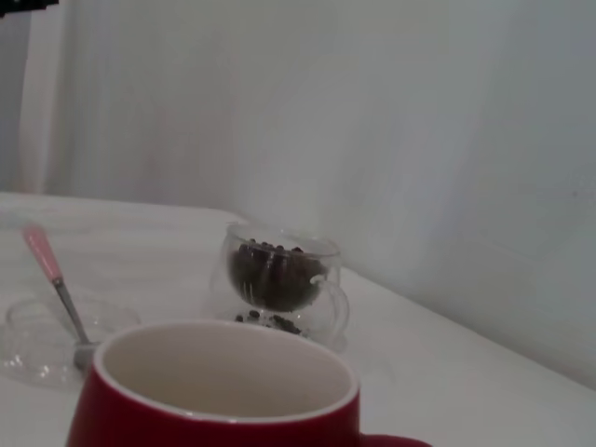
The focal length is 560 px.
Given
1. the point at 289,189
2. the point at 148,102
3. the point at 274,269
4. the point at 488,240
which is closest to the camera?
the point at 274,269

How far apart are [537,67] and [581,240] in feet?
0.516

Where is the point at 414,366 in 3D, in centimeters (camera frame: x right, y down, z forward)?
(8.5, 10.9, 43.4)

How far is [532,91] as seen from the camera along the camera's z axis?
1.672ft

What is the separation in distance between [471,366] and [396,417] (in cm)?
12.9

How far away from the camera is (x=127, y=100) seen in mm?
1104

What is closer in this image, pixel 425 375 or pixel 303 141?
pixel 425 375

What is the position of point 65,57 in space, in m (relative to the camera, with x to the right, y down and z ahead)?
(-0.554, -0.389, 1.322)

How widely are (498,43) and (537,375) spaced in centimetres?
30.1

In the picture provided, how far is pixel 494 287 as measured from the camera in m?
0.543

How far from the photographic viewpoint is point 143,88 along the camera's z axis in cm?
105.7

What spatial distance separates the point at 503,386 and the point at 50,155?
4.229 feet

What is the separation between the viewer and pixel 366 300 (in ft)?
1.869

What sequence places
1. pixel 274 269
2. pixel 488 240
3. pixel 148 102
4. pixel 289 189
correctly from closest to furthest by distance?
pixel 274 269 < pixel 488 240 < pixel 289 189 < pixel 148 102

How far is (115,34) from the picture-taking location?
113.5 centimetres

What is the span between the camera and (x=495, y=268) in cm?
54.1

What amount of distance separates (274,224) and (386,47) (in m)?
0.284

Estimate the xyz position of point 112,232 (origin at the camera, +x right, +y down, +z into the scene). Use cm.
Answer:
(-21.6, 0.8, 63.8)

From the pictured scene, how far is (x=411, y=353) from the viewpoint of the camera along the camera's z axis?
1.501ft

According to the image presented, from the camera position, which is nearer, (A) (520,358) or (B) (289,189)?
(A) (520,358)

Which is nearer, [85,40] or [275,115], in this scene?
[275,115]

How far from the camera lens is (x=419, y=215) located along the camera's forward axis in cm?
60.3

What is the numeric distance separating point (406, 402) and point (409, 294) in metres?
0.246
